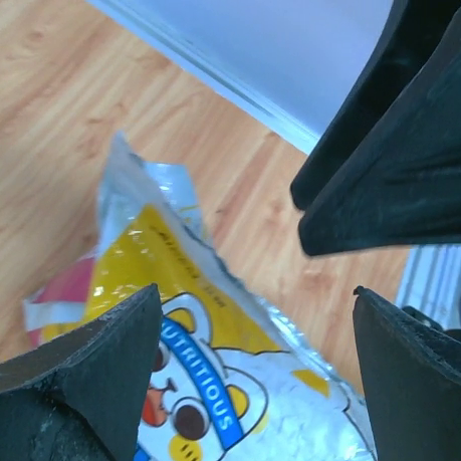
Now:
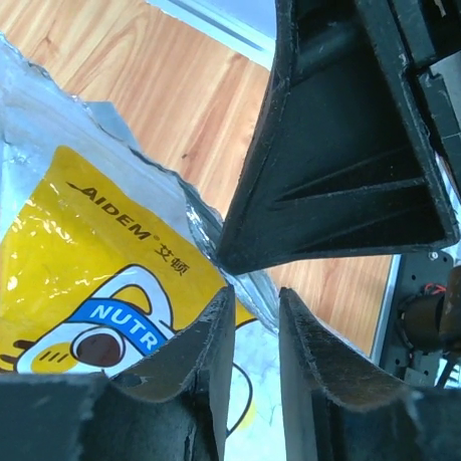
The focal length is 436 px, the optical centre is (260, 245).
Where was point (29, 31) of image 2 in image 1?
[107, 96]
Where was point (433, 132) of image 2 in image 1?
moved
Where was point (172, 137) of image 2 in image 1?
[210, 194]
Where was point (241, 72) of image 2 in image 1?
[273, 147]
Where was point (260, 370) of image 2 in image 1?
[279, 382]
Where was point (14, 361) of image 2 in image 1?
hidden
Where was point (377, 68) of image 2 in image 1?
moved
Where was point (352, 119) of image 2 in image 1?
moved
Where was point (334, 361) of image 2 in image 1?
on the gripper
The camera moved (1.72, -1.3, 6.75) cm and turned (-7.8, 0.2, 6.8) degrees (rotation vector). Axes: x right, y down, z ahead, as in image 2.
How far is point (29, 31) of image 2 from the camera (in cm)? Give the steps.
Same point in image 1: (107, 96)
Lens distortion: small
Without the rotation = (107, 96) rotated by (7.8, -0.2, -6.8) degrees = (76, 47)
Disparity in x = 76 − 29 = 47 px
Pixels from centre = 76 − 260 = -184 px
Depth = (focal length × move right − pixels from centre × move ahead) ÷ disparity = (436 × 1.72 − (-184) × 6.75) ÷ 47 = (749.92 − (-1242)) ÷ 47 = 1991.92 ÷ 47 = 42.4 cm
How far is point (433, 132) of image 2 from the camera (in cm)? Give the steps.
Same point in image 1: it moved, so can't triangulate
Depth by eye ≈ 9.9 cm
